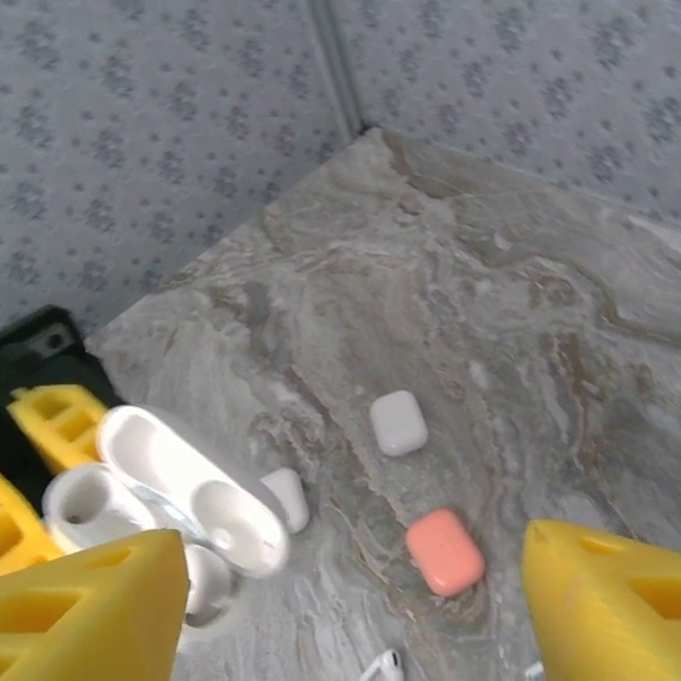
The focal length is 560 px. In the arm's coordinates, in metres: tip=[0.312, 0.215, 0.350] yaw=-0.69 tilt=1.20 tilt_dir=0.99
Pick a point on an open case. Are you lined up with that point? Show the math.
Open case: pixel (192, 490)
Going straight down, the gripper lands: below the image
Offset right in the image ≈ -0.051 m
Offset up in the image ≈ 0.032 m
Image right, in the arm's axes = (cos(yaw), sin(yaw)) = (cos(-0.69), sin(-0.69)) = (0.771, -0.637)
Image up, in the arm's axes = (-sin(yaw), cos(yaw)) = (0.637, 0.771)
Move = offset right · image right + offset up · image up = -0.051 · (0.771, -0.637) + 0.032 · (0.637, 0.771) = (-0.019, 0.057) m
New position = tip + move = (0.312, 0.215) + (-0.019, 0.057) = (0.293, 0.272) m
Length of the move = √((-0.019)² + 0.057²) = 0.060 m
Lined up (within 0.02 m)? 0.060 ≥ 0.02, so no
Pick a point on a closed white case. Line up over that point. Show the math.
Closed white case: pixel (399, 423)
Going straight down, the gripper lands: below the image
Offset right in the image ≈ -0.043 m
Offset up in the image ≈ 0.238 m
Image right, in the arm's axes = (cos(yaw), sin(yaw)) = (cos(-0.69), sin(-0.69)) = (0.771, -0.637)
Image up, in the arm's axes = (-sin(yaw), cos(yaw)) = (0.637, 0.771)
Move = offset right · image right + offset up · image up = -0.043 · (0.771, -0.637) + 0.238 · (0.637, 0.771) = (0.118, 0.211) m
New position = tip + move = (0.312, 0.215) + (0.118, 0.211) = (0.430, 0.426) m
Length of the move = √(0.118² + 0.211²) = 0.242 m
Lined up already (within 0.02 m)? 0.242 ≥ 0.02, so no
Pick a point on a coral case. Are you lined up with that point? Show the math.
Coral case: pixel (444, 551)
Going straight down, the gripper lands: below the image
Offset right in the image ≈ -0.019 m
Offset up in the image ≈ 0.123 m
Image right, in the arm's axes = (cos(yaw), sin(yaw)) = (cos(-0.69), sin(-0.69)) = (0.771, -0.637)
Image up, in the arm's axes = (-sin(yaw), cos(yaw)) = (0.637, 0.771)
Move = offset right · image right + offset up · image up = -0.019 · (0.771, -0.637) + 0.123 · (0.637, 0.771) = (0.064, 0.107) m
New position = tip + move = (0.312, 0.215) + (0.064, 0.107) = (0.376, 0.322) m
Length of the move = √(0.064² + 0.107²) = 0.125 m
Lined up (within 0.02 m)? 0.125 ≥ 0.02, so no
